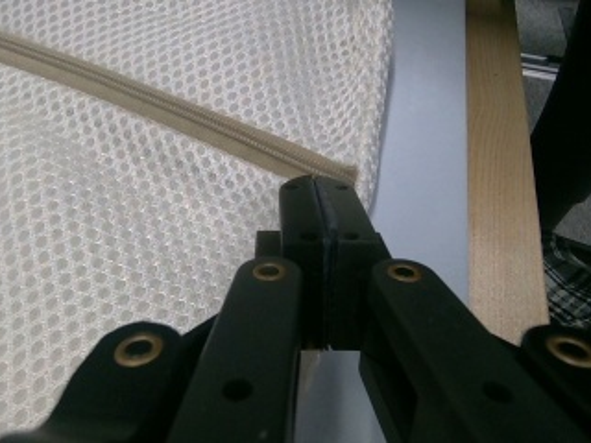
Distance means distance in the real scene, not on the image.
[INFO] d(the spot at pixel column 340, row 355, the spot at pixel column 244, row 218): 4.0 cm.
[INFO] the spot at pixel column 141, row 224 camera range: 10.5 cm.
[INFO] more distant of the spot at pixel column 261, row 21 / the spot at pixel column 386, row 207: The spot at pixel column 261, row 21.
